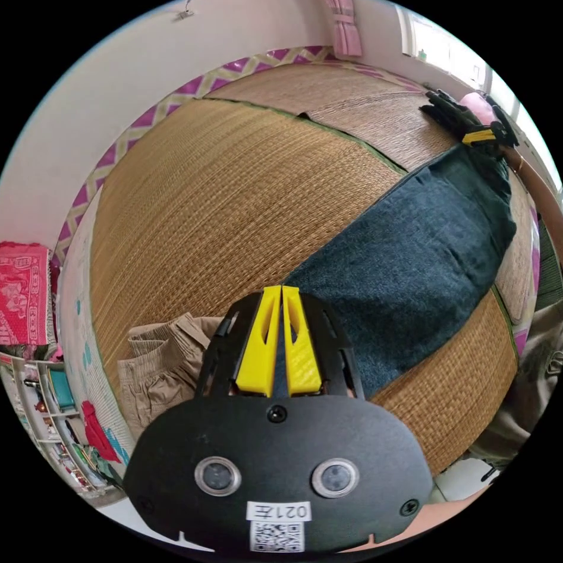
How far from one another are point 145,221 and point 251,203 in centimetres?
39.9

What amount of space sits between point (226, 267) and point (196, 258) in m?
0.082

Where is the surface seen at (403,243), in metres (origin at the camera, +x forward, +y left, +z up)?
(0.243, -0.212, 0.067)

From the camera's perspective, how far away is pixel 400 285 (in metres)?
0.230

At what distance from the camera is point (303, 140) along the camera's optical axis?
354 millimetres

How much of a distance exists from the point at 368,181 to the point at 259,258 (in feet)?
0.917

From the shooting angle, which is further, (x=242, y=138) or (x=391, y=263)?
(x=242, y=138)

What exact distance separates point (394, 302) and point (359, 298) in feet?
0.196

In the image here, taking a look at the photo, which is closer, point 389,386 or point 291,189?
point 389,386

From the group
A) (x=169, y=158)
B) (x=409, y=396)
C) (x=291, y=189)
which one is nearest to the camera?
(x=409, y=396)

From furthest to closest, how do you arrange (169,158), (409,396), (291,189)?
(169,158) > (291,189) > (409,396)

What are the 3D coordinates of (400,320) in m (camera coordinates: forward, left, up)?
(0.219, -0.186, -0.059)

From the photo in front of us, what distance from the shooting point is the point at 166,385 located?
0.227m

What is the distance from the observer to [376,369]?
214 millimetres

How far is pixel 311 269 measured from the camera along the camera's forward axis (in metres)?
0.270

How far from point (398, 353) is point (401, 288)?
0.338 ft

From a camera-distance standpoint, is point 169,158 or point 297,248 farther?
point 169,158

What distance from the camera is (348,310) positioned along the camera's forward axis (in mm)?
240

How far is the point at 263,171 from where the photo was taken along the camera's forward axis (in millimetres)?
349

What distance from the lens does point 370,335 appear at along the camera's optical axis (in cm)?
22.4

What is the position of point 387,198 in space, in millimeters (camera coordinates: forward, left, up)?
(269, -210, 165)

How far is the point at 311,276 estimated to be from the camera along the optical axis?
0.267m

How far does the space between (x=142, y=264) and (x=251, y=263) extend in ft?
1.146
